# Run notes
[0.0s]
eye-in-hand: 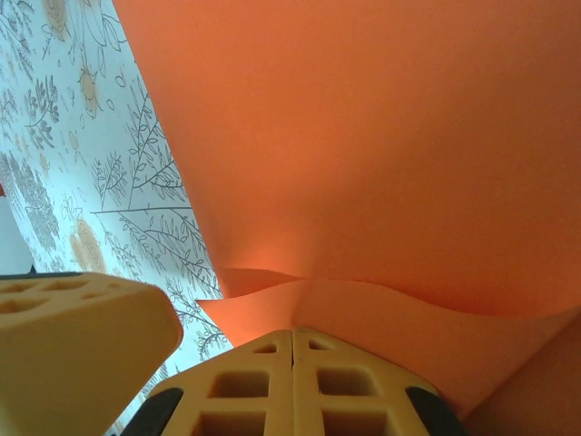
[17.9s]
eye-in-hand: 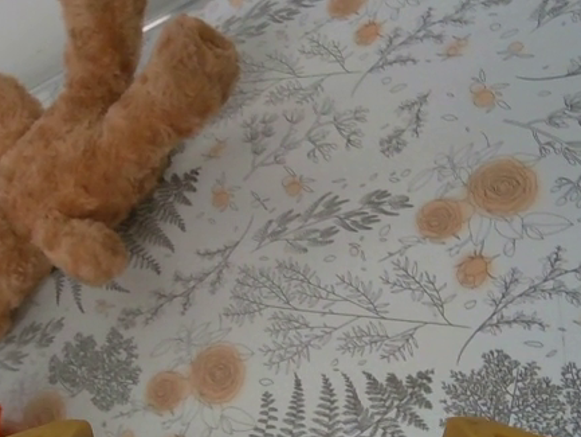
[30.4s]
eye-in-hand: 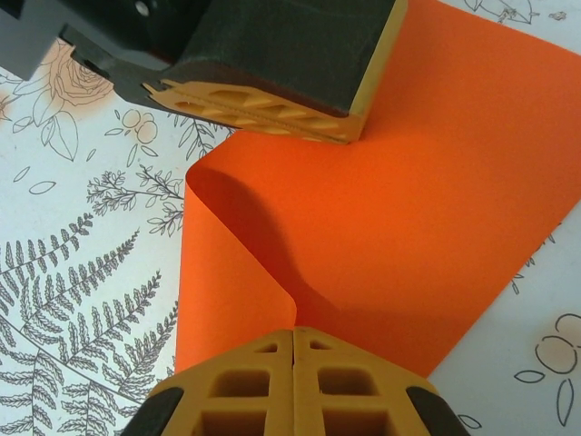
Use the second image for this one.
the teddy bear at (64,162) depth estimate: 36.3 centimeters
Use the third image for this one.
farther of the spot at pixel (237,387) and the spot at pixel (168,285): the spot at pixel (168,285)
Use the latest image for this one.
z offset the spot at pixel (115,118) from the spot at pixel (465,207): 4.0 centimeters
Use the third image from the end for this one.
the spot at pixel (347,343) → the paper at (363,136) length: 4.8 centimeters
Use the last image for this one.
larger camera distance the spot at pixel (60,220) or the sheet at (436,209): the spot at pixel (60,220)
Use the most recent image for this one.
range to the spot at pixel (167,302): 12.1 centimeters
